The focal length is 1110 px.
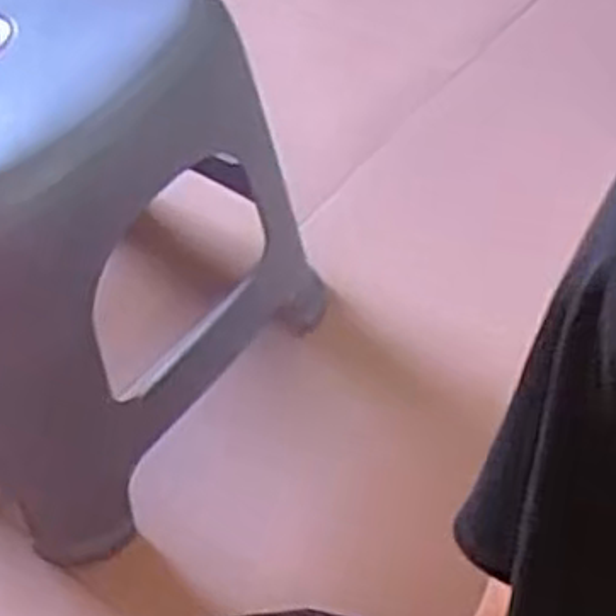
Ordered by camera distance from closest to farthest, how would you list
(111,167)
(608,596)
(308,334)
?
(608,596) → (111,167) → (308,334)

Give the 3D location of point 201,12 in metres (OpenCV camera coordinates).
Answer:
(-0.063, -0.176, 0.659)

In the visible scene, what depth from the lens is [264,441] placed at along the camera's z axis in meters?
0.872

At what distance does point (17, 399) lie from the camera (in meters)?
0.676

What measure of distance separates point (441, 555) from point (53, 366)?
34.4 cm

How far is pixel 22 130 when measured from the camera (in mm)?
611

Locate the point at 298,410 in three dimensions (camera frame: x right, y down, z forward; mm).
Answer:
(-8, 80, 864)

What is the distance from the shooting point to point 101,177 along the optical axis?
25.06 inches

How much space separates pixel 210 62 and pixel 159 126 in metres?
0.051

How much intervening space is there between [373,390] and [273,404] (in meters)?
0.080

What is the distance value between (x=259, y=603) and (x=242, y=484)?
9.4 centimetres

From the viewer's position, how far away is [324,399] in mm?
859

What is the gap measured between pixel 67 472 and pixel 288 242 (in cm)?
21.5

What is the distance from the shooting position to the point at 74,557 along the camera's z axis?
746 millimetres

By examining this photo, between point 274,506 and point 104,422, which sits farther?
point 274,506

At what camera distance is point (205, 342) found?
74.4 cm

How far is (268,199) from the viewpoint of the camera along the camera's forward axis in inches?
28.94

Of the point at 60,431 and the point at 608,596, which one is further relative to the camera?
the point at 60,431

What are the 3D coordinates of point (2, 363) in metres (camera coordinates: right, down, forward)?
(-0.185, 0.034, 0.663)

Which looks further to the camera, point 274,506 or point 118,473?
point 274,506

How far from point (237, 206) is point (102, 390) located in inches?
10.61

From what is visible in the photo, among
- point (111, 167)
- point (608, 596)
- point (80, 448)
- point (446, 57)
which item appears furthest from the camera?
point (446, 57)

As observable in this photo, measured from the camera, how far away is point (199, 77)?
0.653 m
